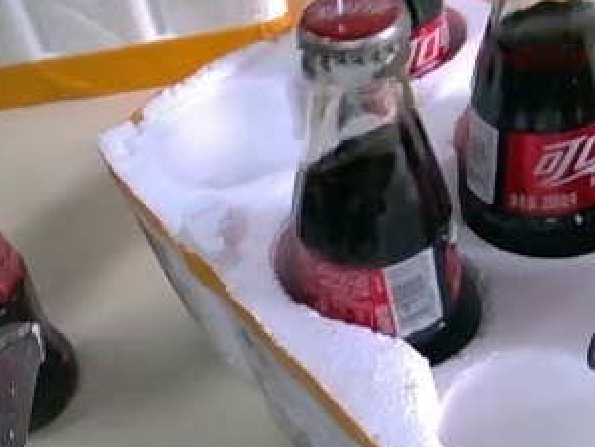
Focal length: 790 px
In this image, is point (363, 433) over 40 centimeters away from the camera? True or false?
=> false
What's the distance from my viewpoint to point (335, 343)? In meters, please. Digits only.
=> 0.238
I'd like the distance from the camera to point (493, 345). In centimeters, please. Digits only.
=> 25.6
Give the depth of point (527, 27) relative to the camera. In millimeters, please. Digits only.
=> 249
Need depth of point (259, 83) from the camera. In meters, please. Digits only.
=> 0.346
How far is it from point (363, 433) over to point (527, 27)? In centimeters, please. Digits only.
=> 12.9
